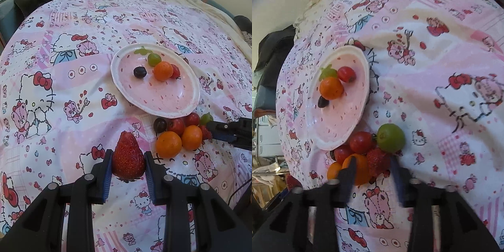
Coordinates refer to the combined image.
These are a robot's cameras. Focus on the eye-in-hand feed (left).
* **the strawberry near 128,157 grasp width:** 2.6 cm
* **camera-to-strawberry near 128,157 distance:** 9.7 cm
* **depth to the plate near 191,106:** 21.9 cm
* **the cloth near 67,123 / the strawberry near 128,157 distance:** 13.3 cm
